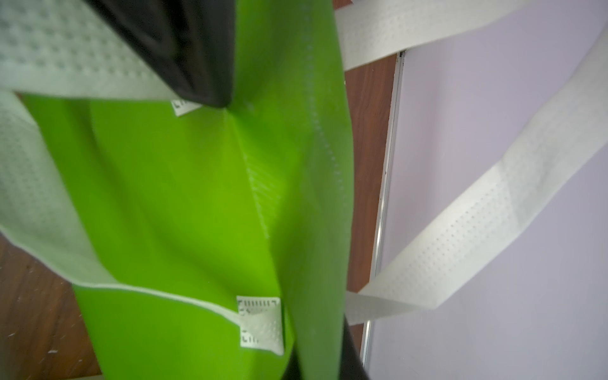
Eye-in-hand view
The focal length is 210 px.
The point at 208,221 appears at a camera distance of 5 inches.
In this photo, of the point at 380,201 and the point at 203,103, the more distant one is the point at 380,201.
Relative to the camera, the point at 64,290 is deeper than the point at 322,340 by 5 inches.
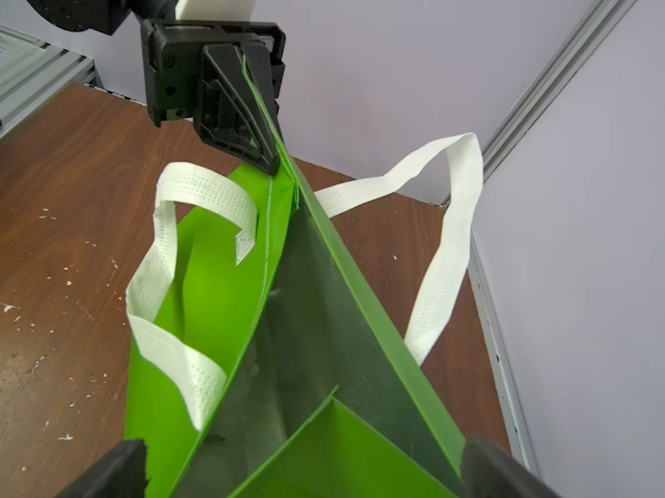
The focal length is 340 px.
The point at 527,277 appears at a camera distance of 20 inches.
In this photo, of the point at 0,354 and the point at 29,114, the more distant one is the point at 29,114.
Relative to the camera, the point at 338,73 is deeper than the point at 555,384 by 6 inches.
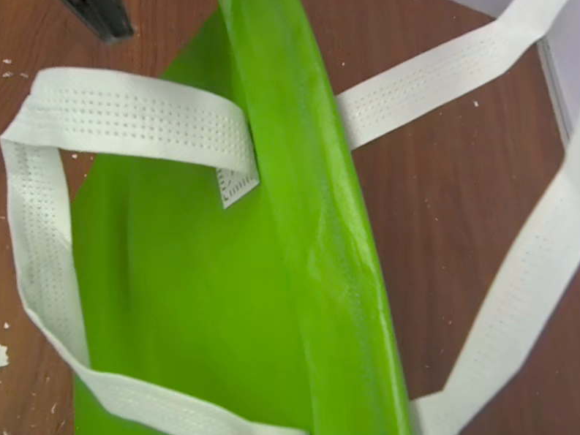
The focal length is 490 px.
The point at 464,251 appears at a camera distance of 20 inches.
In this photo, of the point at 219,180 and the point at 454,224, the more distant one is the point at 454,224.
